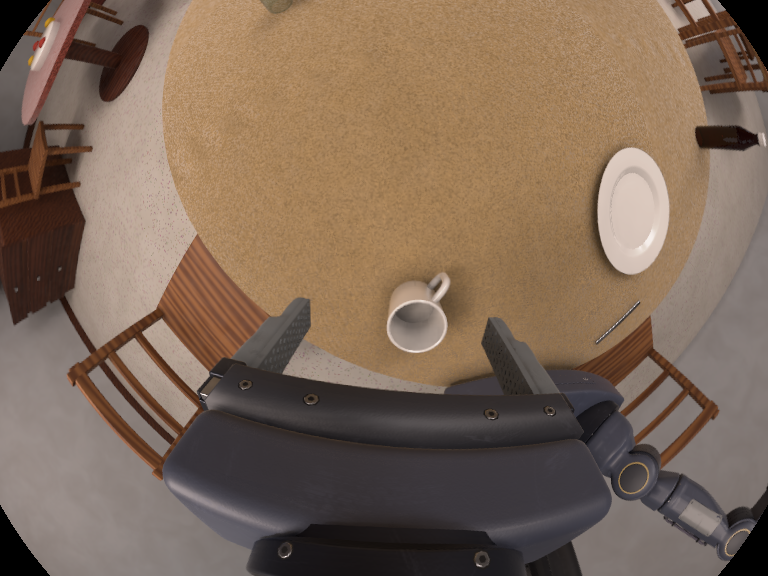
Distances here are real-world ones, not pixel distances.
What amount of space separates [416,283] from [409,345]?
9.7 centimetres

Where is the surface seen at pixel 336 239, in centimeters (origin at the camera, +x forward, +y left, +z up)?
(41.3, 7.5, 7.7)

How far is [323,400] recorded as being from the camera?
0.07 meters

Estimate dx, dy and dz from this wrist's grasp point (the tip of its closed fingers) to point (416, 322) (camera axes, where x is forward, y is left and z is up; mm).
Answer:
(288, -47, -38)

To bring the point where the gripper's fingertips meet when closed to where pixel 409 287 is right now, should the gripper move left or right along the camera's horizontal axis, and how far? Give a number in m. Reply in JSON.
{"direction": "right", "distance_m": 0.029}

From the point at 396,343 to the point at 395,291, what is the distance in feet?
0.29

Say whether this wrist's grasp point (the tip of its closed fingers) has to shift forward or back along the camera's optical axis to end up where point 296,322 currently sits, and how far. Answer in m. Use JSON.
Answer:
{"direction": "back", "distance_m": 0.025}

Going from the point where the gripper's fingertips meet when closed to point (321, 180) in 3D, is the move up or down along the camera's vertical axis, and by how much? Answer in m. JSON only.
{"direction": "up", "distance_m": 0.188}

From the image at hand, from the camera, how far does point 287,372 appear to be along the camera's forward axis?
56.61 inches

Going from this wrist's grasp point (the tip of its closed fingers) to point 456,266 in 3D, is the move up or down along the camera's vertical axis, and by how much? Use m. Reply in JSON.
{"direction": "up", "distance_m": 0.056}

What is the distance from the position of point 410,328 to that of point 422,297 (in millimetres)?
95

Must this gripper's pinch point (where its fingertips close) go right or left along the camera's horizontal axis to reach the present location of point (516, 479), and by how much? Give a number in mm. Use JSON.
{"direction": "right", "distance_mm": 21}

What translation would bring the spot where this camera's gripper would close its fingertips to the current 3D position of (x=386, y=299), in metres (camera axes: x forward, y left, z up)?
(0.282, 0.005, 0.002)

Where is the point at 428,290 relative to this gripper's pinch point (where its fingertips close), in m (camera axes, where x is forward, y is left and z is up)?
(0.233, -0.058, 0.018)

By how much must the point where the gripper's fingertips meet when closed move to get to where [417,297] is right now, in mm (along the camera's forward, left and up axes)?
(193, -36, 9)

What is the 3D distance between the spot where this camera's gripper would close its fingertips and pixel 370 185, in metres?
0.28

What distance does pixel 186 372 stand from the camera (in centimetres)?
153.1

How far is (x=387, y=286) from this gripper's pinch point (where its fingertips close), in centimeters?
27.5

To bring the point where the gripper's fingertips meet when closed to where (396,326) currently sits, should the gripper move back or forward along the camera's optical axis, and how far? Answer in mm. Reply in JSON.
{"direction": "forward", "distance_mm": 252}

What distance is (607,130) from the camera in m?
0.31
